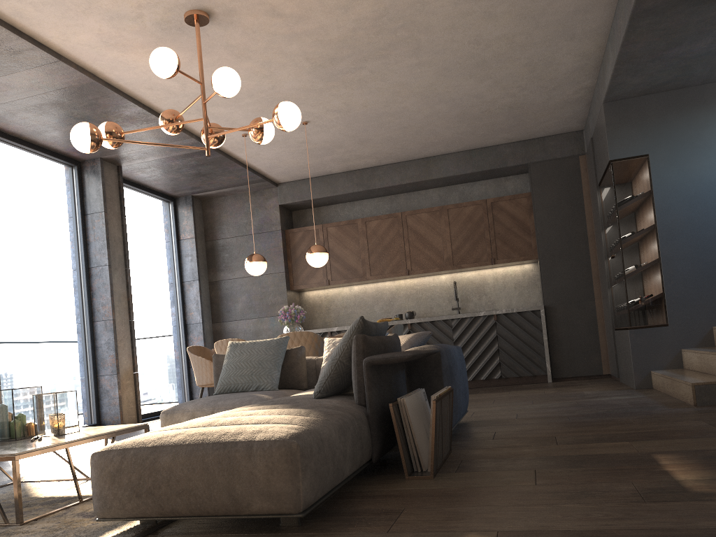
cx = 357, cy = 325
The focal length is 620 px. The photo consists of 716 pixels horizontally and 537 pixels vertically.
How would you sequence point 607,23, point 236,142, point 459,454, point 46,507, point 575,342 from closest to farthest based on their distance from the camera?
point 46,507 → point 459,454 → point 607,23 → point 236,142 → point 575,342

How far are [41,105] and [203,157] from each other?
2.01m

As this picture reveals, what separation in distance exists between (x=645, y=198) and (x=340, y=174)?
4.03 m

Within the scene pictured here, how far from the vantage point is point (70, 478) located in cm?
357

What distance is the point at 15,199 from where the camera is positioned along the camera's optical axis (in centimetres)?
600

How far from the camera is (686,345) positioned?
570 centimetres

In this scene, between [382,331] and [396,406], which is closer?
[396,406]

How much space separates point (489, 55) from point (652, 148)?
1.82 meters

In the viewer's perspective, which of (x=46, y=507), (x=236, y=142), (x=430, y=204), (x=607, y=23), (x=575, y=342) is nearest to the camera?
(x=46, y=507)

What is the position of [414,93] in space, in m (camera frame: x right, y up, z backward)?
(0.55, 2.26, -6.02)

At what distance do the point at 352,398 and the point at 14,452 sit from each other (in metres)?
1.55

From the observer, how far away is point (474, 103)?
642 centimetres

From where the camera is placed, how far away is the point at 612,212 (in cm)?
610

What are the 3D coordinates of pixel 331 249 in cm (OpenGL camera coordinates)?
(-37, 106, -860)

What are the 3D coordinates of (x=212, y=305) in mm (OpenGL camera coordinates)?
(-2097, 288, -8924)

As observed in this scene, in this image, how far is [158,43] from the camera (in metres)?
4.65

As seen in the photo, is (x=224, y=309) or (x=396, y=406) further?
(x=224, y=309)

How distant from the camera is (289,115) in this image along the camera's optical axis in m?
3.97

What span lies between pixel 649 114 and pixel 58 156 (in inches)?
235

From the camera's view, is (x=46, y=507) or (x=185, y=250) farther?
(x=185, y=250)

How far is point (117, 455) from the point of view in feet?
7.46

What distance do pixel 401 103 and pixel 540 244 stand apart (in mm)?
2650

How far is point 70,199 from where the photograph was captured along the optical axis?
673cm
